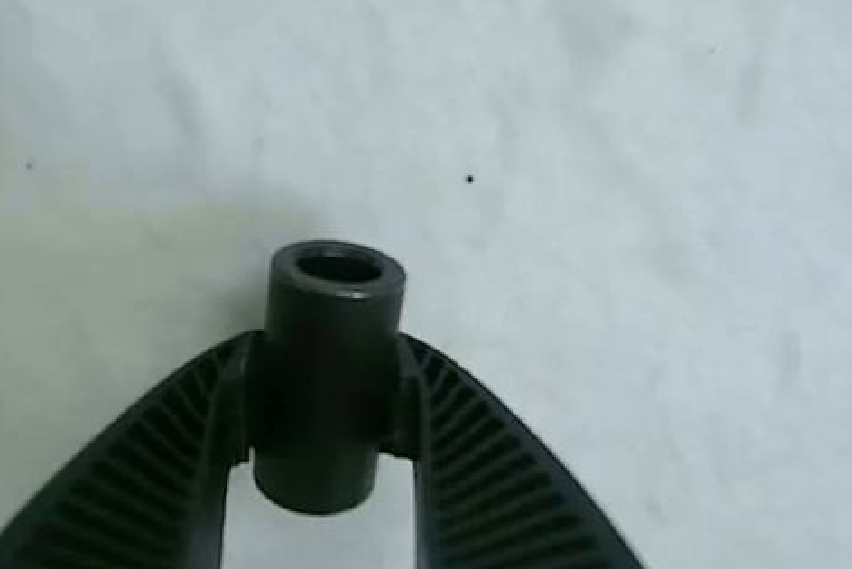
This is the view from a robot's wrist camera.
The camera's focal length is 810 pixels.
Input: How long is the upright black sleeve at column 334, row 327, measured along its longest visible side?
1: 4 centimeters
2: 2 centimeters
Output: 1
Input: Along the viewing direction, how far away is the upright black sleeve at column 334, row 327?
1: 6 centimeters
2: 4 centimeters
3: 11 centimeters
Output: 3
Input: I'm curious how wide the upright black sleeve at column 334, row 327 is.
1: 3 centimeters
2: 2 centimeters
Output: 2
